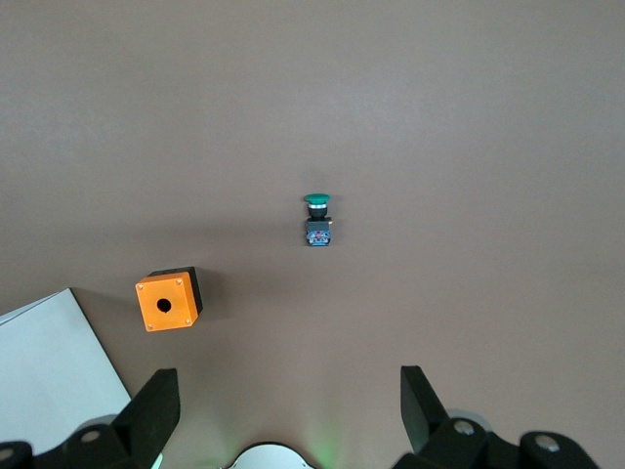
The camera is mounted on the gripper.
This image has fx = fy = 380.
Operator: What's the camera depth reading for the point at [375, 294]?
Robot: 635 millimetres
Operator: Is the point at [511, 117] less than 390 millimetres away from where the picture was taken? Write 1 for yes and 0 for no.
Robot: 0
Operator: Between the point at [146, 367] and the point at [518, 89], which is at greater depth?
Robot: the point at [146, 367]
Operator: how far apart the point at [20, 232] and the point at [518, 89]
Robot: 811 millimetres
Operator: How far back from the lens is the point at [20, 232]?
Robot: 602 millimetres
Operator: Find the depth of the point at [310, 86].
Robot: 564 millimetres
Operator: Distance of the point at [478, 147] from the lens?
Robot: 586 millimetres
